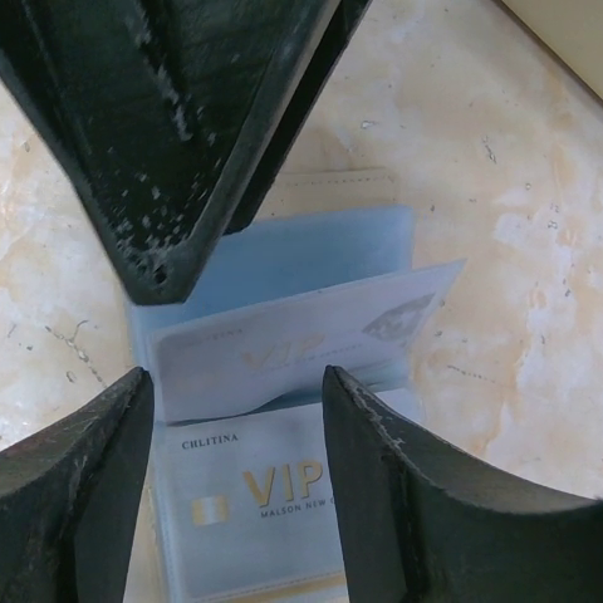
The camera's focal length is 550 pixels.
How far are you from the silvery VIP card at <243, 480>? Measure from the fingertips. I need it in centimeters.
Answer:
4.5cm
